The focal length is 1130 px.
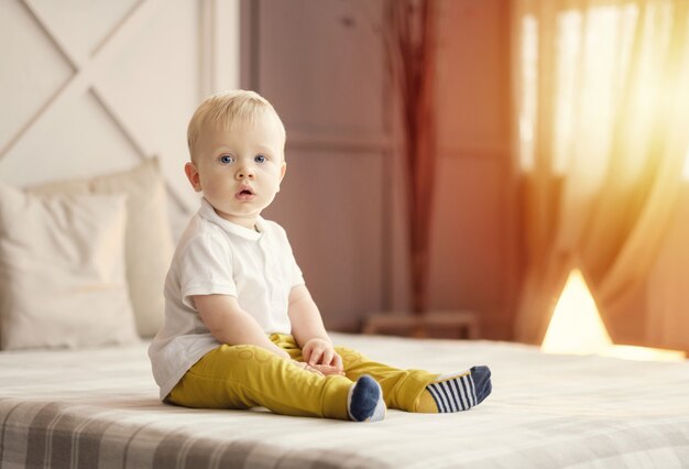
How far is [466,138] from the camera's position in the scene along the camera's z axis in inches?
177

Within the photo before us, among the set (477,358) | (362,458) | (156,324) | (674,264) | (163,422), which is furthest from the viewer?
(674,264)

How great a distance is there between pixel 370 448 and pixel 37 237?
163 centimetres

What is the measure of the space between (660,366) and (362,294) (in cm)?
190

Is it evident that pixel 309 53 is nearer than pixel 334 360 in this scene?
No

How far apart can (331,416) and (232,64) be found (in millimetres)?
2105

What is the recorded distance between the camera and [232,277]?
175 centimetres

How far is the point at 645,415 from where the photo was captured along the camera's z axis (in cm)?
167

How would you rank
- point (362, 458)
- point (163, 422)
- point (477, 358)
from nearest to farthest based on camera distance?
1. point (362, 458)
2. point (163, 422)
3. point (477, 358)

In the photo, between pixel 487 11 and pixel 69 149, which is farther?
pixel 487 11

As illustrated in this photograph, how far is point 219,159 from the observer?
1.74 metres

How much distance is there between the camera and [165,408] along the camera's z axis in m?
1.68

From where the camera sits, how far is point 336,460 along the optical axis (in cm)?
125

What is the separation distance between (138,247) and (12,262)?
1.24 feet

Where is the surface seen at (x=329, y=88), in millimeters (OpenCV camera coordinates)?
(-53, -521, 4023)

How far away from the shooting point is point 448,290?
14.7ft

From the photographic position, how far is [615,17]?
4109 mm

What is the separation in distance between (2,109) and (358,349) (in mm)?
1146

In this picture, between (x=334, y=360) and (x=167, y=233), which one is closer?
(x=334, y=360)

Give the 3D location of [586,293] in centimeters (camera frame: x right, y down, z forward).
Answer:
(85, 21, 397)

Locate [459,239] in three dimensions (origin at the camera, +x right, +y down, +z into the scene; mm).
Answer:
(460, 20, 4504)

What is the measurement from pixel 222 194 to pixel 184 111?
1684 millimetres

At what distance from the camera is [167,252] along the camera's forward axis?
2963 millimetres
